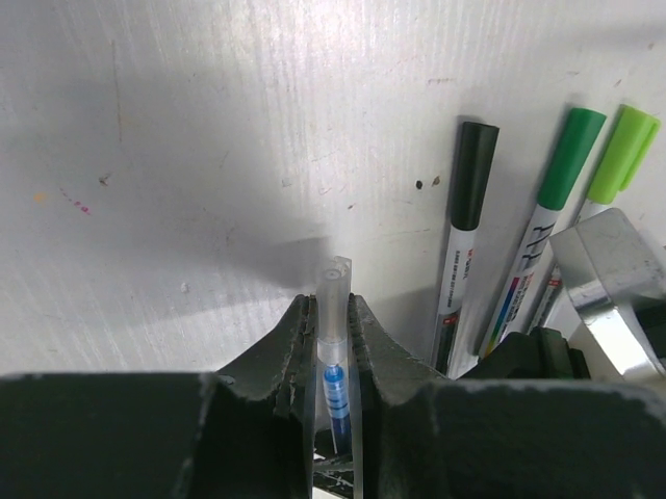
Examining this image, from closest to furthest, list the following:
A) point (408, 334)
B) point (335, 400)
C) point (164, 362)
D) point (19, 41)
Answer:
point (19, 41)
point (164, 362)
point (335, 400)
point (408, 334)

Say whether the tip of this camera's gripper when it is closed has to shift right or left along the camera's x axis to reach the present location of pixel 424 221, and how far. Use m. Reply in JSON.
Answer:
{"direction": "right", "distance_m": 0.036}

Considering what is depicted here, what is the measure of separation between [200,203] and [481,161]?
9.6cm

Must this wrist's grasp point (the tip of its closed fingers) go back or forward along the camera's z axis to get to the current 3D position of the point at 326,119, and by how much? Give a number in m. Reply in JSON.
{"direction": "back", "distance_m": 0.025}

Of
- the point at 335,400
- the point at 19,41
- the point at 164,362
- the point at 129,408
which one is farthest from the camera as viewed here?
the point at 335,400

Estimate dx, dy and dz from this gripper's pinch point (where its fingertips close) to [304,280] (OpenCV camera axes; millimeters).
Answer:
(-11, -8, 6)

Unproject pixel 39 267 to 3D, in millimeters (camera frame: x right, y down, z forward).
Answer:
(-84, 4, 116)

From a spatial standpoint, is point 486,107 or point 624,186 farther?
point 624,186

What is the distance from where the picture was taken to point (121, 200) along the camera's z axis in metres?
0.114

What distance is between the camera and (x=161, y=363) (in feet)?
0.493

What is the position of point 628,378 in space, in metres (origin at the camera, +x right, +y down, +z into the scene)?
(0.085, 0.036, 0.116)

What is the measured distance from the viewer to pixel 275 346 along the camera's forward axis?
9.3 cm

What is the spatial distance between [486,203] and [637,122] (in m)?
0.070

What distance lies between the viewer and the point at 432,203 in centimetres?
15.8

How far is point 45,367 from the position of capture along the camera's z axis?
13.3 cm

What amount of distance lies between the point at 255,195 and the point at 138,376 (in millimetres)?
100

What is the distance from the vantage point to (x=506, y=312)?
0.672ft

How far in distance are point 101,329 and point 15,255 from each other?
0.035 m

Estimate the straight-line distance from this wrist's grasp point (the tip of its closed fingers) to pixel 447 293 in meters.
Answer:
0.058

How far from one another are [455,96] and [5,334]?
6.34 inches

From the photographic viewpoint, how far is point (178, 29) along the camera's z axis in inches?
3.86

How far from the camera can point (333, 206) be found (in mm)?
142

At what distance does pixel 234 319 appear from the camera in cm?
15.2

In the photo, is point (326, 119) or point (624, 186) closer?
point (326, 119)

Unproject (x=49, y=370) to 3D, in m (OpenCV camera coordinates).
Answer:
(-0.098, 0.040, 0.138)

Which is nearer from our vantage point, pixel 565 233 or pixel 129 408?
pixel 129 408

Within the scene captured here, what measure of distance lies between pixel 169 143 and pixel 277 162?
3.1 centimetres
